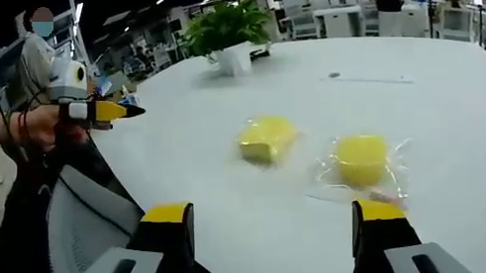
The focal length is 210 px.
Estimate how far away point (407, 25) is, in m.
2.311
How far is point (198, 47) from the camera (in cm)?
86.6
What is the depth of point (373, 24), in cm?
265.9
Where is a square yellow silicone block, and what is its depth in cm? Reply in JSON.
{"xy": [265, 138], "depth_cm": 35.9}
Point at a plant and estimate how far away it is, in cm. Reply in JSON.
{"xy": [230, 25], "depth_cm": 77.5}
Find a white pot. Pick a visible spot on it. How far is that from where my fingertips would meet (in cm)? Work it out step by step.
Where the fingertips would meet: pixel (289, 198), depth ≈ 12.8 cm
White pot: pixel (235, 61), depth ≈ 86.2 cm
Ahead = object depth - fingertip depth = 86.2 - 12.8 = 73.4 cm
Right of the fingertips ≈ -16.9 cm
Down from the fingertips ≈ -27.5 cm
Straight-line distance = sqrt(ahead^2 + right^2 + down^2) = sqrt(73.4^2 + (-16.9)^2 + (-27.5)^2) = 80.2 cm
